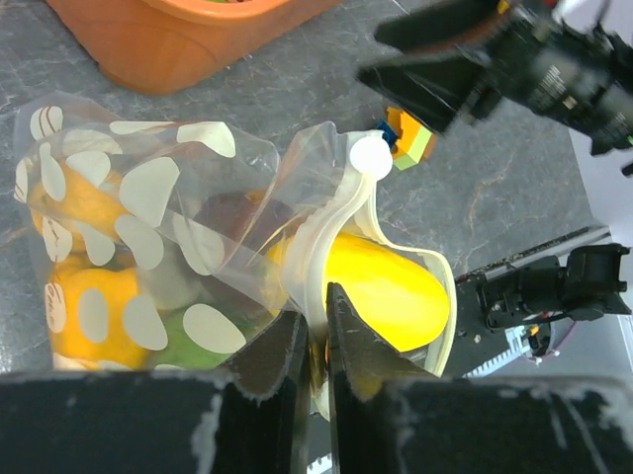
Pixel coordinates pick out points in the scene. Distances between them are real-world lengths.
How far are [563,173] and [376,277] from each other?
69.1cm

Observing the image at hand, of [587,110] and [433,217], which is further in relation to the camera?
[433,217]

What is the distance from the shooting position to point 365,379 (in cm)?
7.0

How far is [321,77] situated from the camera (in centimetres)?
49.8

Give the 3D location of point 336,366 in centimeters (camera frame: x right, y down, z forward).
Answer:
(0.4, 2.4, 7.9)

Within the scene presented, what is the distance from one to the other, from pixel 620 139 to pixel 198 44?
0.302m

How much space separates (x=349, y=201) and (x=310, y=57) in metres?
0.398

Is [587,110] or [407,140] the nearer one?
[587,110]

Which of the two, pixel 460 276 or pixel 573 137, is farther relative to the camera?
pixel 573 137

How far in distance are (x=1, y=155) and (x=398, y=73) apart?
305 mm

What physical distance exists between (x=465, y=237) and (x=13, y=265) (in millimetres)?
504

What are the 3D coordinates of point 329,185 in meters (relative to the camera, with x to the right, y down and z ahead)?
(0.005, -0.019, 0.161)

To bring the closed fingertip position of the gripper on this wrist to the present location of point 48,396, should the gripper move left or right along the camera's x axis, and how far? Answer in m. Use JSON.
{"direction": "left", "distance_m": 0.021}

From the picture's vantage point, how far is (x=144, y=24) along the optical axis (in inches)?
10.59

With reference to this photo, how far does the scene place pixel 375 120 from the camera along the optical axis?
530 mm

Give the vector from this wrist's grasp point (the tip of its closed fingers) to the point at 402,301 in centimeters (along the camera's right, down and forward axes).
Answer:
(3.8, 1.1, 4.6)

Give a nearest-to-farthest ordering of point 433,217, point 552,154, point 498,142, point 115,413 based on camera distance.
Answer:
1. point 115,413
2. point 433,217
3. point 498,142
4. point 552,154

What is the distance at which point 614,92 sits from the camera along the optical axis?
27.6cm

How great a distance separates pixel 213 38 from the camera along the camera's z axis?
29.4 cm

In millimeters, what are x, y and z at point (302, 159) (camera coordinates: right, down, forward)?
(-6, -31, 173)

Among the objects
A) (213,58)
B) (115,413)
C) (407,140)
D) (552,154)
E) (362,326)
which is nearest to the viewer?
(115,413)

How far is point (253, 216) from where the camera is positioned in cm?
17.2

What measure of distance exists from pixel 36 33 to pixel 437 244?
47.1cm

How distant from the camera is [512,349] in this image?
0.593m

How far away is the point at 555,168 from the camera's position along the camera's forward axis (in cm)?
72.6

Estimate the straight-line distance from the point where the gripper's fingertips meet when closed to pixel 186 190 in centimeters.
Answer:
7.5

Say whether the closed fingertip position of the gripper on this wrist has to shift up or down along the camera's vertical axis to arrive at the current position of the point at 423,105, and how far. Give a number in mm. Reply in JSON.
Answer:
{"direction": "up", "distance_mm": 115}
